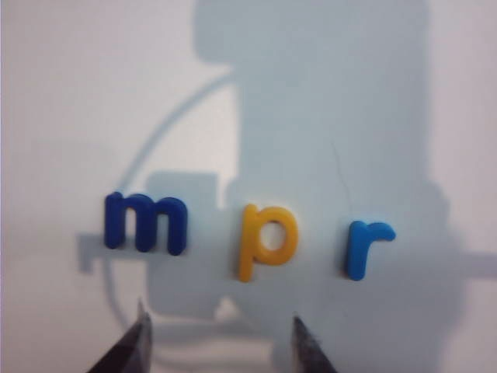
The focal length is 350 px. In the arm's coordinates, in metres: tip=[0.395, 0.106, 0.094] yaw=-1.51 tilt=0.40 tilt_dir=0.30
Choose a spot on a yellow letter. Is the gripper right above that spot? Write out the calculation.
Yellow letter: at (252, 249)
Spot straight below the gripper: (244, 257)
Error right in the image ≈ 0.003 m
Error up in the image ≈ 0.005 m
Image right, in the arm's axes = (cos(yaw), sin(yaw)) = (cos(-1.51), sin(-1.51)) = (0.061, -0.998)
Image up, in the arm's axes = (-sin(yaw), cos(yaw)) = (0.998, 0.061)
Move = error right × image right + error up × image up = 0.003 × (0.061, -0.998) + 0.005 × (0.998, 0.061) = (0.005, -0.003) m
Goal = tip + move = (0.395, 0.106) + (0.005, -0.003) = (0.400, 0.103) m
Length of the move = √(0.005² + (-0.003)²) = 0.006 m
Lined up (within 0.02 m)? 0.006 < 0.02, so yes
